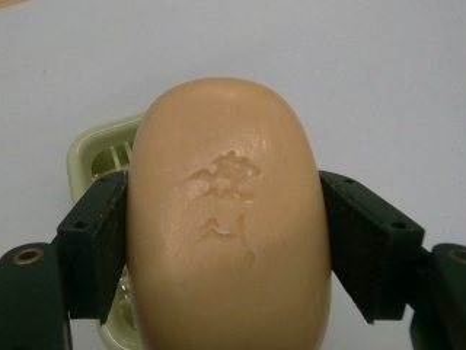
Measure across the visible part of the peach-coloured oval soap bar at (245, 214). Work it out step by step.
Physical span ≈ 5.1 cm
Edges: (128, 214), (324, 214)
Span in the image = 324 - 128 = 196 px
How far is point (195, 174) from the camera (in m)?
0.078
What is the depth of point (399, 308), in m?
0.069
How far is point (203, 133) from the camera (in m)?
0.082
